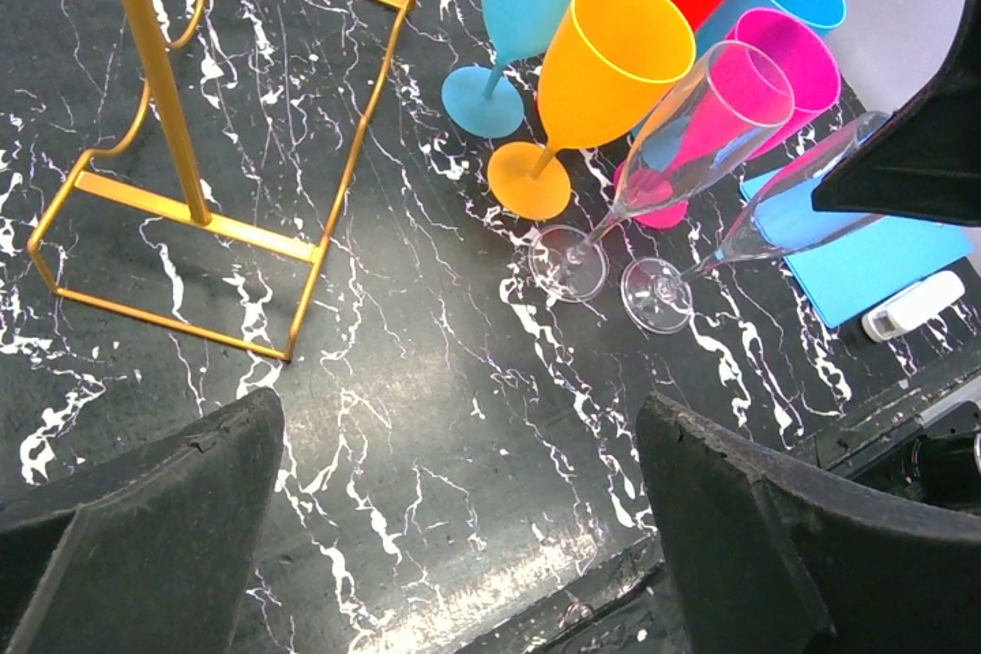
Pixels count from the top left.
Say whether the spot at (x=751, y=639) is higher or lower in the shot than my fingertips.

lower

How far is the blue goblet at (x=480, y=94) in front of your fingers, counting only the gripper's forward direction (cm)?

40.3 cm

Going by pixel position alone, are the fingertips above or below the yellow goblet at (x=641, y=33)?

below

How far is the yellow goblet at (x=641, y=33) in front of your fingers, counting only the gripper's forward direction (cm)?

31.6 cm

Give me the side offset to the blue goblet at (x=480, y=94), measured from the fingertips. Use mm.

right by 13 mm

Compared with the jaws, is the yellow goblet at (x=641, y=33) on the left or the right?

right

